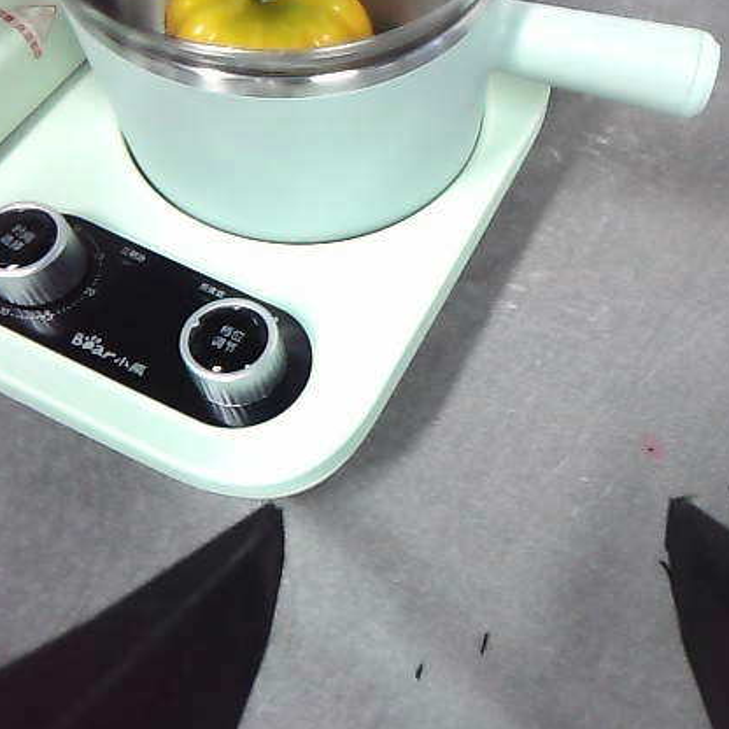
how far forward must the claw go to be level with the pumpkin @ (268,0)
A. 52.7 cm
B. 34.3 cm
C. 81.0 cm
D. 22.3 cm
D
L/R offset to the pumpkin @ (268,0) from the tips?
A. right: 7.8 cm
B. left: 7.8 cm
B
